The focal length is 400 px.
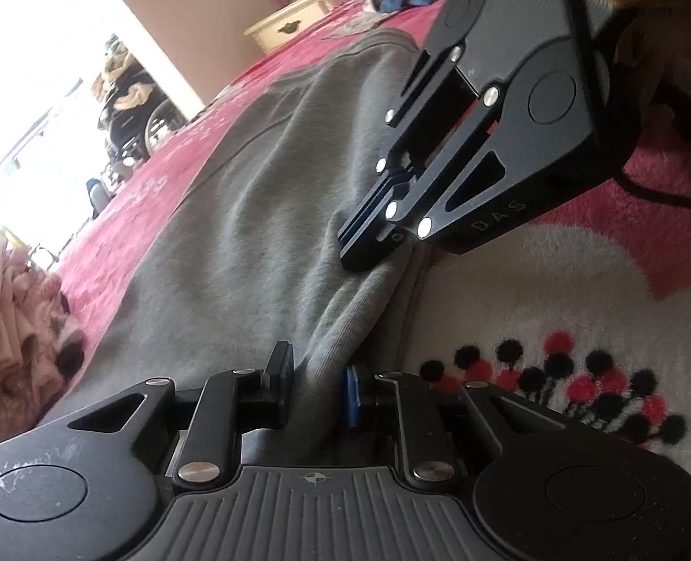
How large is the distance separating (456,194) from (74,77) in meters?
3.55

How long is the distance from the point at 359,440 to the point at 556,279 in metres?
0.10

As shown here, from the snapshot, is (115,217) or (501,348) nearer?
(501,348)

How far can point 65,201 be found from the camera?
8.442 feet

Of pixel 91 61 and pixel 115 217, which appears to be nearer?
pixel 115 217

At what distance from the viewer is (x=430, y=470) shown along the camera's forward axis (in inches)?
2.50

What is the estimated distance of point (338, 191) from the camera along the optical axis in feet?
0.78

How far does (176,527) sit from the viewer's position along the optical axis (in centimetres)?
4.5

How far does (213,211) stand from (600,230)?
25.8 centimetres

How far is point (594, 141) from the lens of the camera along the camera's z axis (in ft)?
0.26

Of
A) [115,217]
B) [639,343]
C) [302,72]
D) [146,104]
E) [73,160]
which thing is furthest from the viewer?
[73,160]

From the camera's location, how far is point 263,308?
19.9cm

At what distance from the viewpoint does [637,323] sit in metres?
0.12

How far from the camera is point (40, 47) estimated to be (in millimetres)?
2083

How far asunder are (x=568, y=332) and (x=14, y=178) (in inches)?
136.30

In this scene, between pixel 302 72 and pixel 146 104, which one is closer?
pixel 302 72

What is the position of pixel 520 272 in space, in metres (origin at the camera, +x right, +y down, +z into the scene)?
(0.075, -0.003, 0.160)

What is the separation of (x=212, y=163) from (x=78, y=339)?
242mm

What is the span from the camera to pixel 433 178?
134 mm

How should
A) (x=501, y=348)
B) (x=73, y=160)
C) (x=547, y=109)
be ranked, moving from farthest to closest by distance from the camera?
(x=73, y=160) → (x=501, y=348) → (x=547, y=109)

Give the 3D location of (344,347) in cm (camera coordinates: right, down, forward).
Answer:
(0.0, 2.4, 14.2)

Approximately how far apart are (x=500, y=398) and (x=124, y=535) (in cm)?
8.5

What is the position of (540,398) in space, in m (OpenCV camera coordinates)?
(0.069, 0.042, 0.124)
